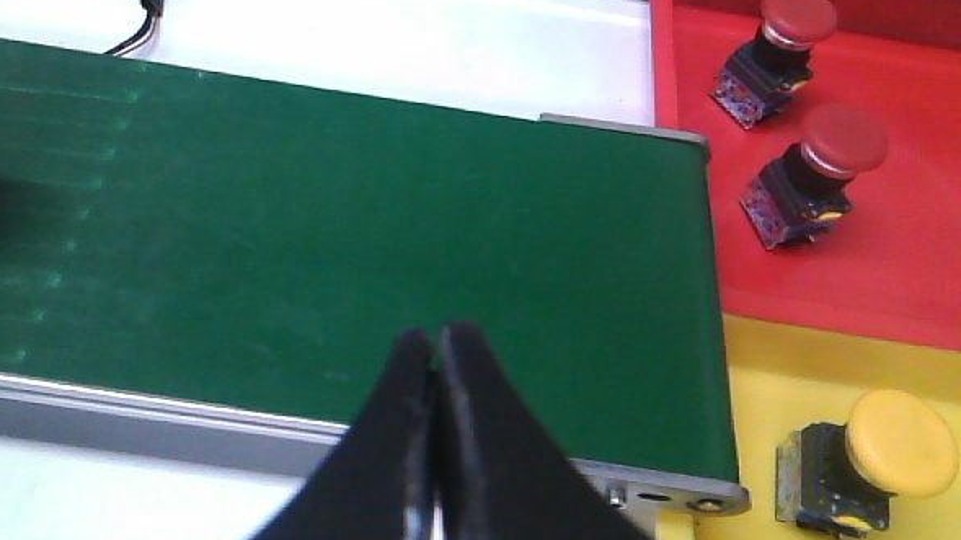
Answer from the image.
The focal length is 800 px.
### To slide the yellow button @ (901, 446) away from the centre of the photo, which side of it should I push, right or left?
left

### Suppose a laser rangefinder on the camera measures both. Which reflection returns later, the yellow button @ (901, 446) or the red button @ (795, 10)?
the red button

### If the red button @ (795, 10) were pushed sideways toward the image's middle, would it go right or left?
left

